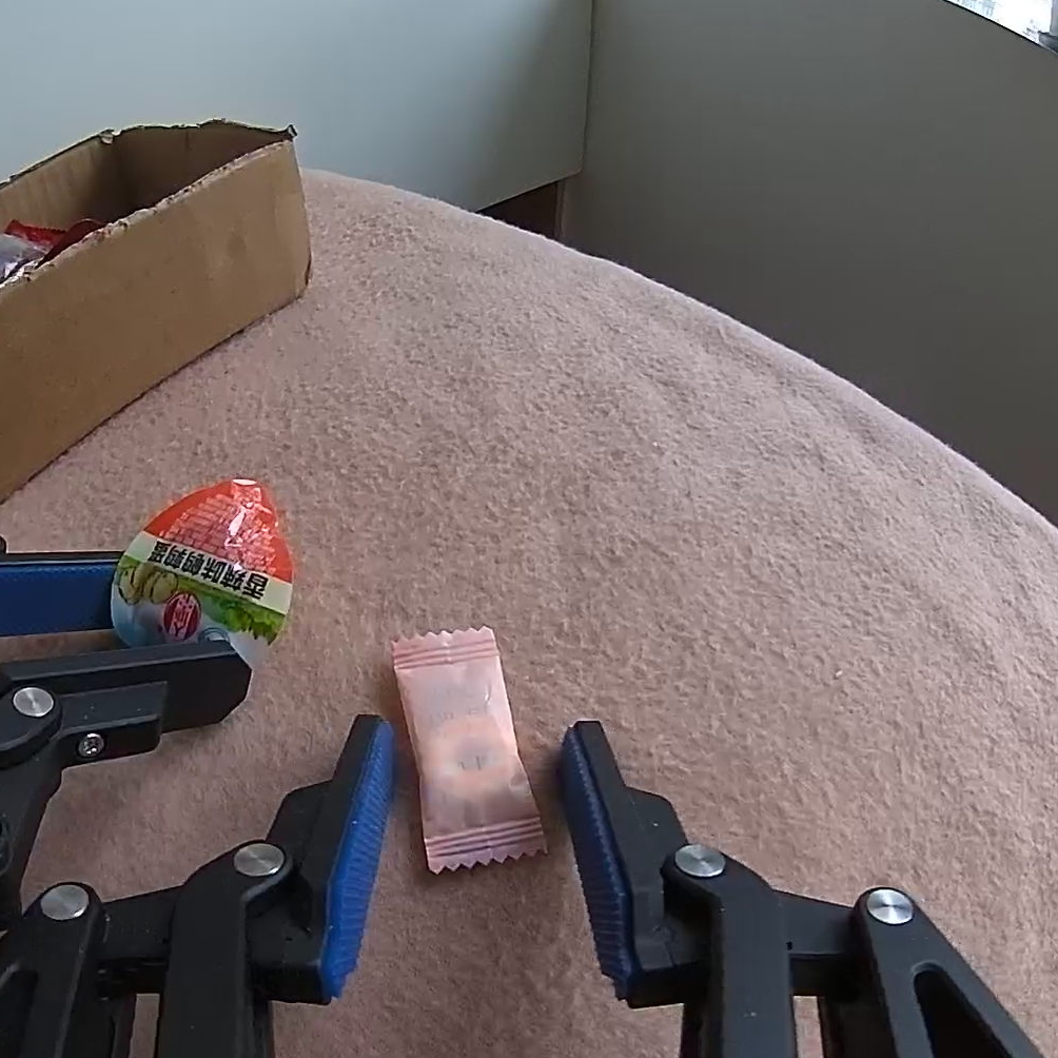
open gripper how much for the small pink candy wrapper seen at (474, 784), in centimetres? approximately 2 cm
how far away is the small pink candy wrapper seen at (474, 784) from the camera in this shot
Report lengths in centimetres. approximately 12 cm
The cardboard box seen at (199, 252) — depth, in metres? approximately 0.17 m
